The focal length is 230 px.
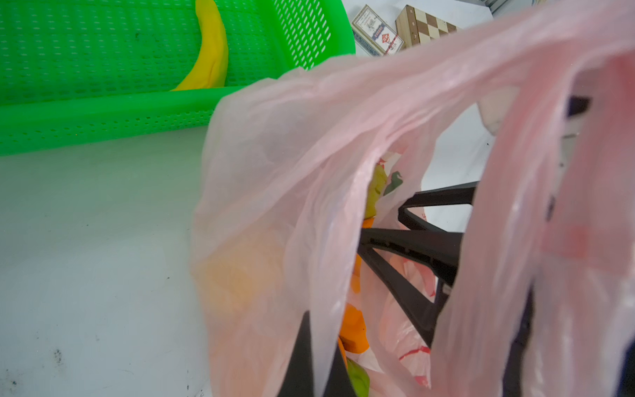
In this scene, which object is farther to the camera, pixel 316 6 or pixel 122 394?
pixel 316 6

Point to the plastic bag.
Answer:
(274,170)

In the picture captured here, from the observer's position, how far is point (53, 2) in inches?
8.87

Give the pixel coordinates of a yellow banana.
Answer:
[210,50]

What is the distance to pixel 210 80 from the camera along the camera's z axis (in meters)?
0.24

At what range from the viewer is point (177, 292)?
0.22 meters

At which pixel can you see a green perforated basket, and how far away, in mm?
(92, 108), 140 mm

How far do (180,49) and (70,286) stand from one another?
24.0 cm

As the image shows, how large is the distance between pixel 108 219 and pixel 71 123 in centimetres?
9.9

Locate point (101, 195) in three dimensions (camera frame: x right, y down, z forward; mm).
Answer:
(-196, -3, 212)

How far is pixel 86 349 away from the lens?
18.8 centimetres

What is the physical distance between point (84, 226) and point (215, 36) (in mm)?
211

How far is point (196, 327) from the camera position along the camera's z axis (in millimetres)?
218

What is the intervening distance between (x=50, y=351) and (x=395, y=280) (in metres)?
0.26

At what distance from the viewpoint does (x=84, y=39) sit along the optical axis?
229 mm

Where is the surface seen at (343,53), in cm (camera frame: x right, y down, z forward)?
(2.6, -13.7, 23.4)

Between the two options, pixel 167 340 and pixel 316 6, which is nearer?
pixel 167 340

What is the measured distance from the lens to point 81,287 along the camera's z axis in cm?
19.4

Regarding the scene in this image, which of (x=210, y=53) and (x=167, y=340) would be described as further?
(x=210, y=53)

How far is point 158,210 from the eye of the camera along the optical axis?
0.740ft
